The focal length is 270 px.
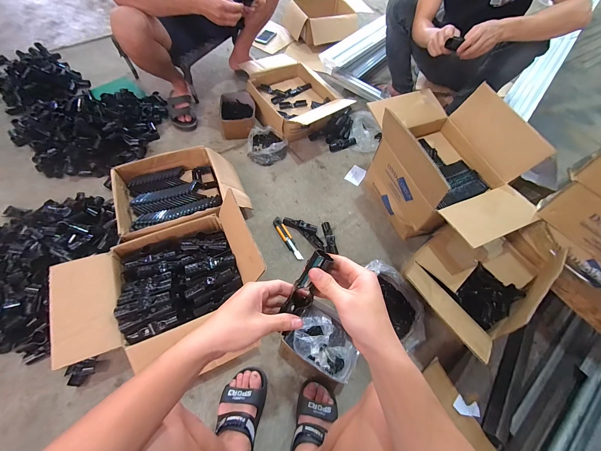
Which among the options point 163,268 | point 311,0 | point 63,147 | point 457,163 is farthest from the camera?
point 311,0

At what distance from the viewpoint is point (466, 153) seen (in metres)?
0.911

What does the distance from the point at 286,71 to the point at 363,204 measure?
0.752m

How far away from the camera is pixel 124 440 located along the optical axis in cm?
27.2

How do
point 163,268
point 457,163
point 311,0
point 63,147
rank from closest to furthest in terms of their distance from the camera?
1. point 163,268
2. point 457,163
3. point 63,147
4. point 311,0

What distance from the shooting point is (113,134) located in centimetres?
104.5

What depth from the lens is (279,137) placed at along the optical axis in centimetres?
118.5

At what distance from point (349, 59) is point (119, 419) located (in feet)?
4.598

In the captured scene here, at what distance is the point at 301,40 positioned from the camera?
1.607m

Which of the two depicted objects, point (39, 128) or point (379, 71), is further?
point (379, 71)

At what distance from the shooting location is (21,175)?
101.1 centimetres

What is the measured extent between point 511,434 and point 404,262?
0.514m

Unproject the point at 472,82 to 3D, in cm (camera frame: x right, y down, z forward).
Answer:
(67.5, -56.2, 104.4)

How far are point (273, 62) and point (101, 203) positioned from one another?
98.2 centimetres

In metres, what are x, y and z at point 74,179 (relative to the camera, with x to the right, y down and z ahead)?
(-0.855, -0.174, 1.006)

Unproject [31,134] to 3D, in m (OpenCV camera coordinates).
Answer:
(-1.063, -0.360, 1.048)

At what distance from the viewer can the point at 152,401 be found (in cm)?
28.7

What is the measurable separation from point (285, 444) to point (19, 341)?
0.759 metres

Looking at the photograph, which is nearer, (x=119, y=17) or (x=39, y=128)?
(x=119, y=17)

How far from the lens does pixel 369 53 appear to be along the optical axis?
1.280 meters

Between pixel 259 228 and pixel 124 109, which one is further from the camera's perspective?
pixel 124 109

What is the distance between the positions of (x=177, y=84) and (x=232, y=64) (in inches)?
14.01

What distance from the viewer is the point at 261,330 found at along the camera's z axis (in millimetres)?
337
